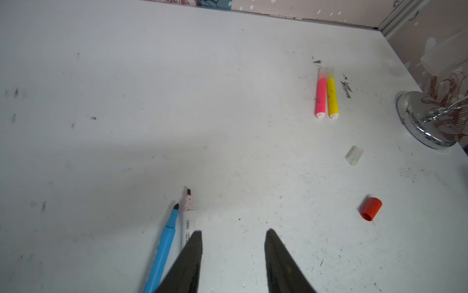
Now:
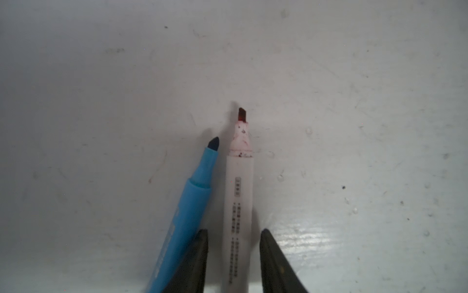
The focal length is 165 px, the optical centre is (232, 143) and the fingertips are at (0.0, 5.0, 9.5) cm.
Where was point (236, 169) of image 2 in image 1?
[186, 216]
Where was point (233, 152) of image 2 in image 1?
[185, 208]
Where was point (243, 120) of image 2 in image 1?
[189, 194]
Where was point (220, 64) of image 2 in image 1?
[178, 170]
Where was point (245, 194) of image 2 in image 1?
[191, 227]
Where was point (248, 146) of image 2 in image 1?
[192, 205]
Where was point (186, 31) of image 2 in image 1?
[162, 158]
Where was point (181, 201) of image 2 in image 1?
[161, 237]
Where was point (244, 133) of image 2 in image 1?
[190, 199]
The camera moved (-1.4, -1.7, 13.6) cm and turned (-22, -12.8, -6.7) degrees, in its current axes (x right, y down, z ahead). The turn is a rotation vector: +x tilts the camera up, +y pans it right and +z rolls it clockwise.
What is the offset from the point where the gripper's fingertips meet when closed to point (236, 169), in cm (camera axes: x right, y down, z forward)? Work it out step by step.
Same point in image 1: (186, 216)
Lens distortion: small, but non-square pixels can throw off triangulation
Estimated depth ~ 8.8 cm
Right of the camera = (x - centre x) * depth / focal length = (236 - 232) * 8.8 / 165 = 0.2 cm
Down from the camera = (y - centre y) * depth / focal length = (169 - 143) * 8.8 / 165 = 1.4 cm
From the fingertips = (right, down, depth) - fingertips = (0.2, 1.4, 8.8) - (0.0, 5.0, 9.5) = (0.2, -3.6, -0.7) cm
If I closed now, would that point be between the fingertips? no
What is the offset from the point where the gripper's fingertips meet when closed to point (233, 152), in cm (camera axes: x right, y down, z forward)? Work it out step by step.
Same point in image 1: (185, 208)
Lens distortion: small, but non-square pixels can throw off triangulation
Estimated depth ~ 8.8 cm
Right of the camera = (x - centre x) * depth / focal length = (233 - 232) * 8.8 / 165 = 0.1 cm
Down from the camera = (y - centre y) * depth / focal length = (152 - 143) * 8.8 / 165 = 0.5 cm
From the fingertips = (right, down, depth) - fingertips = (0.1, 0.5, 8.8) - (0.0, 5.0, 9.5) = (0.1, -4.5, -0.7) cm
If I closed now, would that point be between the fingertips? no
